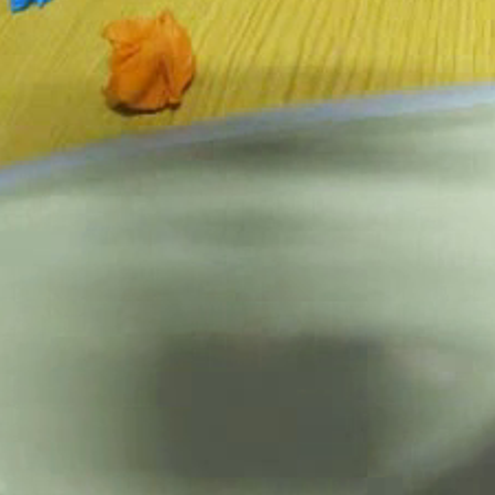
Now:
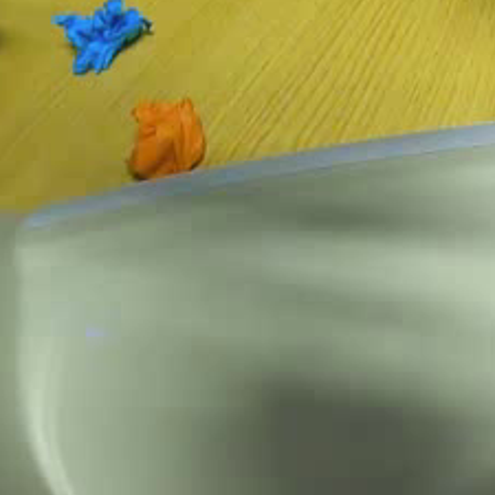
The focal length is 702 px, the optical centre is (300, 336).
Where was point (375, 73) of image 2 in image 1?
out of view
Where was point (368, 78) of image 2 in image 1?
out of view
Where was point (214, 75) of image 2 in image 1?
out of view
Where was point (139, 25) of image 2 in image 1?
out of view
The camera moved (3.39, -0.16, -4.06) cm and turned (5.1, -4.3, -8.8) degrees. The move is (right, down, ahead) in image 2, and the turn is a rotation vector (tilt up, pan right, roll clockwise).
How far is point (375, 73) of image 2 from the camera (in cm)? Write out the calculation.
Match in image 1: out of view, so can't triangulate
Estimated depth ≈ 27.8 cm
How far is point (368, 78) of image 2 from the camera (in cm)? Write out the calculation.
Match in image 1: out of view, so can't triangulate
Estimated depth ≈ 27.7 cm
